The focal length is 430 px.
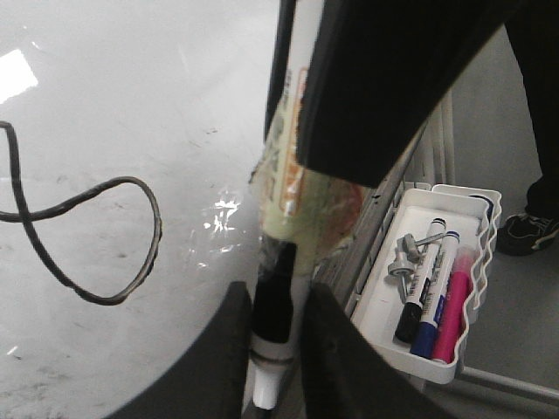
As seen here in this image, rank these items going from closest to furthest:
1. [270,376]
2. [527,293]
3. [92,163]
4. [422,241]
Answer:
[270,376] → [92,163] → [422,241] → [527,293]

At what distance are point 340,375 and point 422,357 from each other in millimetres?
305

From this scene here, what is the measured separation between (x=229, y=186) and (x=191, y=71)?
71mm

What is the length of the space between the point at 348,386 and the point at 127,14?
22.5 centimetres

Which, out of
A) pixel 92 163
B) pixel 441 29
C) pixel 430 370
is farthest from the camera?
pixel 430 370

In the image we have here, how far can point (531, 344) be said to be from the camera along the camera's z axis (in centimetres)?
108.5

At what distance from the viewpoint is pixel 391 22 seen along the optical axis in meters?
0.065

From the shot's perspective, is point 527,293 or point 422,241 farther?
point 527,293

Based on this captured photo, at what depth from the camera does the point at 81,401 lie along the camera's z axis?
0.485 feet

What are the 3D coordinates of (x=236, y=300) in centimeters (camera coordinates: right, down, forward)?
(-1.0, 2.5, 9.9)

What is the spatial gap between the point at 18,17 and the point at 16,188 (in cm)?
8.6

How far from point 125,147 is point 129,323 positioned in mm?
78

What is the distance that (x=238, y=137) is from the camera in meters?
0.235

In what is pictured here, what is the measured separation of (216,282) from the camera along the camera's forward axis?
0.629 feet

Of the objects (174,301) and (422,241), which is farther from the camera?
(422,241)

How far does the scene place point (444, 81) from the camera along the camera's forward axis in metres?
0.067

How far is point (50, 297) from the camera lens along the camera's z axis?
0.156 metres

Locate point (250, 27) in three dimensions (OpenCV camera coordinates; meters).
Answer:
(-0.019, -0.107, 0.280)

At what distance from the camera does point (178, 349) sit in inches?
6.75

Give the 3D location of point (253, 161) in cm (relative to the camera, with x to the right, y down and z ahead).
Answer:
(-1.4, -1.7, 23.4)

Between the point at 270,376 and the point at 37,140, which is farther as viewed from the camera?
the point at 37,140

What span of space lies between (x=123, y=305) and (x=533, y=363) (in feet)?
3.821

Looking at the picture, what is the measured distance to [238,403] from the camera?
0.068m
